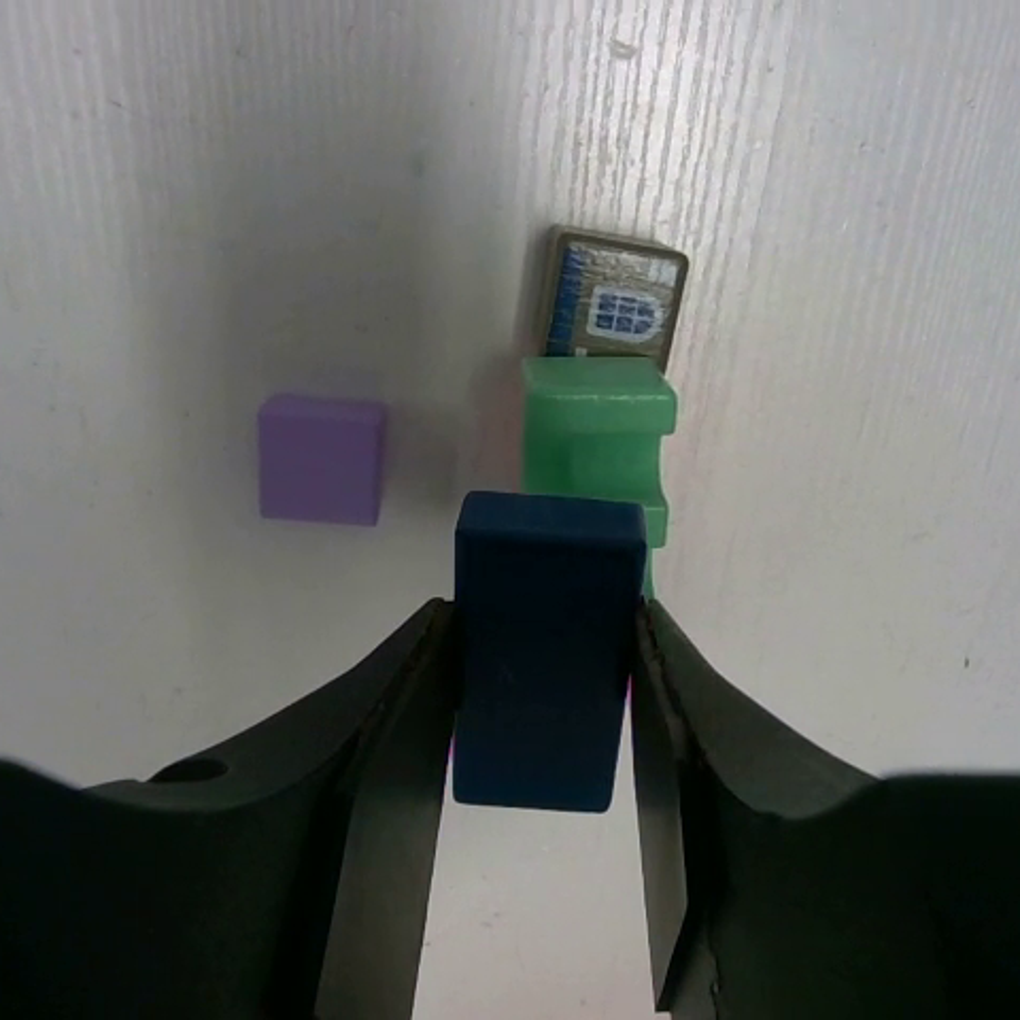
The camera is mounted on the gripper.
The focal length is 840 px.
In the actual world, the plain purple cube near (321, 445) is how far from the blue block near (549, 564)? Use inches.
Roughly 3.9 inches.
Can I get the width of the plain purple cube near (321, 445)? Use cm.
Roughly 3.0 centimeters.
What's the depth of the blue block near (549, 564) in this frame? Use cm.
Roughly 13.1 centimeters.
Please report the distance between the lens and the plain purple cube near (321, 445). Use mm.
Roughly 208 millimeters.
